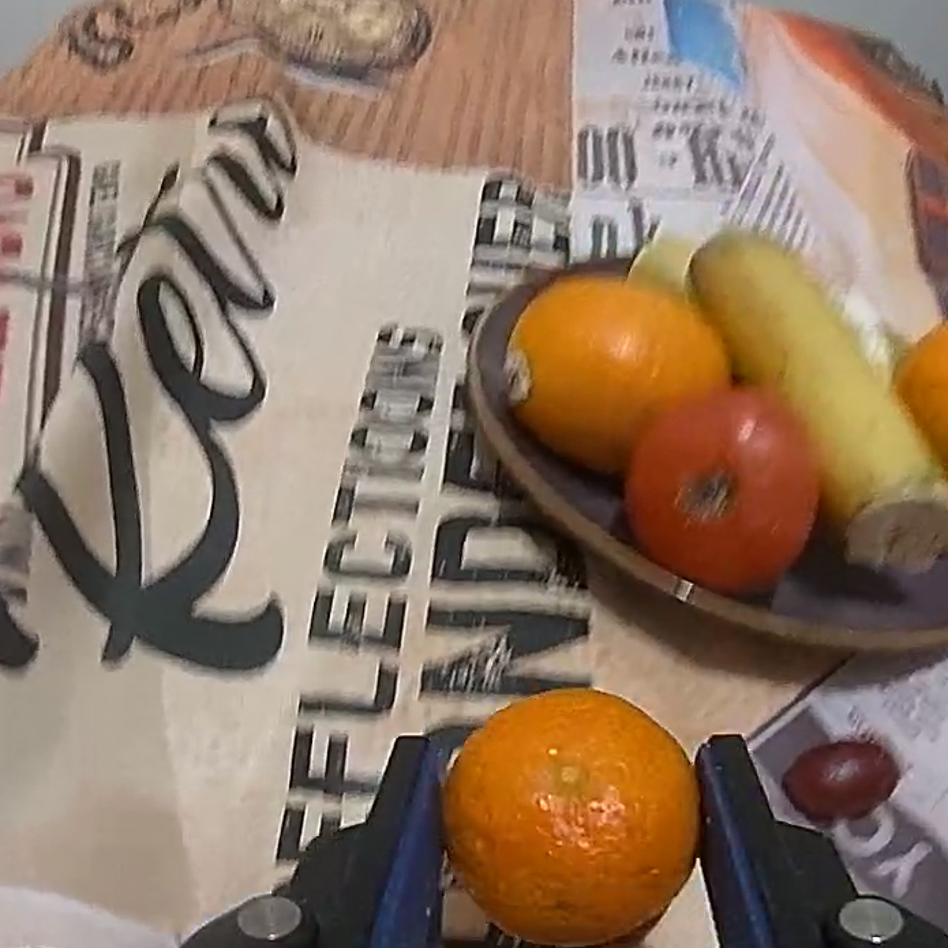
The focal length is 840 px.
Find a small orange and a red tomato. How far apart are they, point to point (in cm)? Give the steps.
Small orange: at (569, 798), depth ≈ 10.4 cm
Red tomato: at (720, 478), depth ≈ 18.5 cm
Difference in the image plane ≈ 5.8 cm
Depth difference = 18.5 − 10.4 = 8.1 cm
Straight-line distance = √(difference in the image plane² + depth difference²) = √(5.8² + 8.1²) = 10.0 cm
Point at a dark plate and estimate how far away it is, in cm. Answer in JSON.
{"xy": [827, 600], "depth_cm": 22.2}
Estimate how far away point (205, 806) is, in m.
0.170
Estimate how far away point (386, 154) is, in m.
0.359
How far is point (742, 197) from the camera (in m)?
0.384
